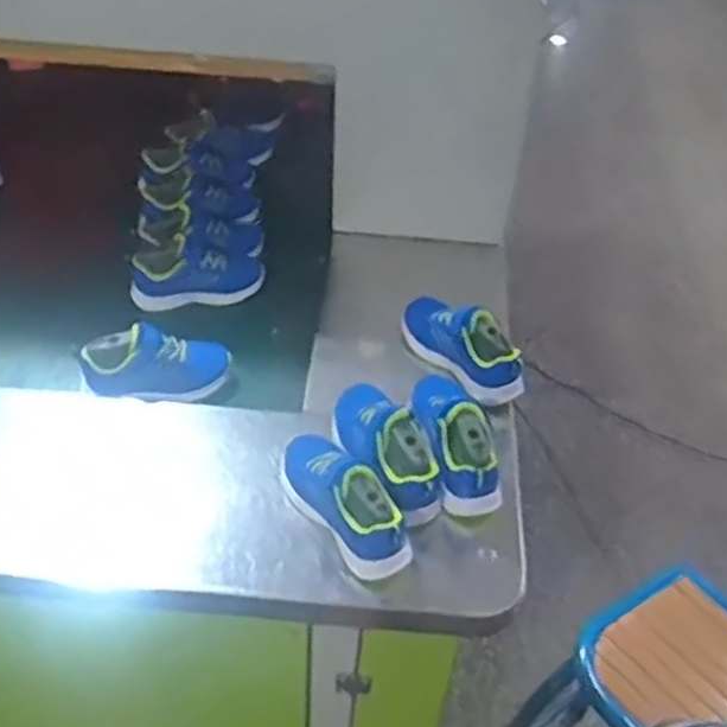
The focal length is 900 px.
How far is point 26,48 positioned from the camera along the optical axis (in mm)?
1163

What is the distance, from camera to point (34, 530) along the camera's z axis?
90.1cm

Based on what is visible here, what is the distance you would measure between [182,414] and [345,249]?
0.366 metres

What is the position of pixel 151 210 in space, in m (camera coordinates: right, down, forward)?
(-0.293, -0.211, 1.237)

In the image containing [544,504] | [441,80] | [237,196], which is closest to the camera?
[441,80]

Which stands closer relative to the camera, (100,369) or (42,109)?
(100,369)

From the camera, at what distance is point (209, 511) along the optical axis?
92.0 centimetres

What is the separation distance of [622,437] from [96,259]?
45.36 inches

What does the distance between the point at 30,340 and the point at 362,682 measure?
579mm

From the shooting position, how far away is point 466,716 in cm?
146.4

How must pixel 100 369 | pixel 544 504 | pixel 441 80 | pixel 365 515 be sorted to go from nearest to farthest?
1. pixel 365 515
2. pixel 100 369
3. pixel 441 80
4. pixel 544 504

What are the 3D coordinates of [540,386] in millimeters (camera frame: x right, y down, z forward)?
(374, 47, 1907)

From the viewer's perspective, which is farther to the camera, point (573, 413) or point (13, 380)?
point (573, 413)

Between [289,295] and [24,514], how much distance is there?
0.452m

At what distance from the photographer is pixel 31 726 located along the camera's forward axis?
47.51 inches

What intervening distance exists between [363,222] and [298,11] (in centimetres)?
29.8

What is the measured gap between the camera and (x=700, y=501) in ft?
6.042

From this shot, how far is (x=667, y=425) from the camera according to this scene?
5.904 feet

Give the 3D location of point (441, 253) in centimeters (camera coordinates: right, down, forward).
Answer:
(10.9, -15.5, 126.0)

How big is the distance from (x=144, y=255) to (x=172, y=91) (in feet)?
1.270

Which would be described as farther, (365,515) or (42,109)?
(42,109)

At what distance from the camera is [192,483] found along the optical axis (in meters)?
0.947

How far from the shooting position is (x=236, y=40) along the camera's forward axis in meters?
1.120
